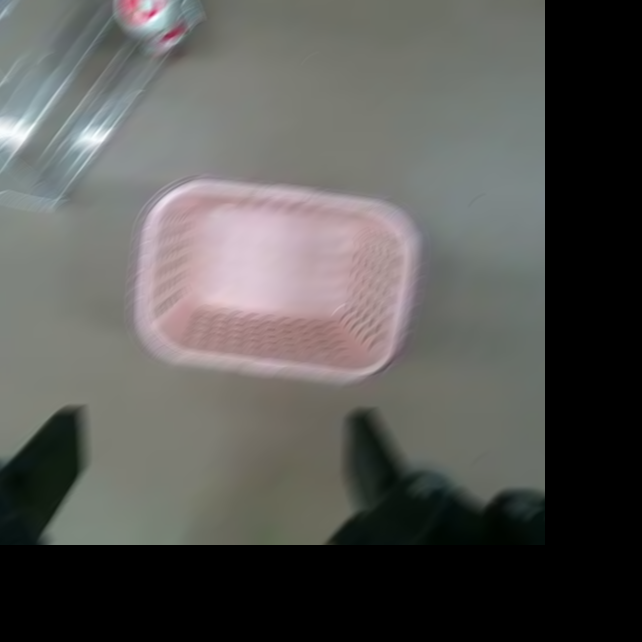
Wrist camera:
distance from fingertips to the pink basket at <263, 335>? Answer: Around 43.8 centimetres
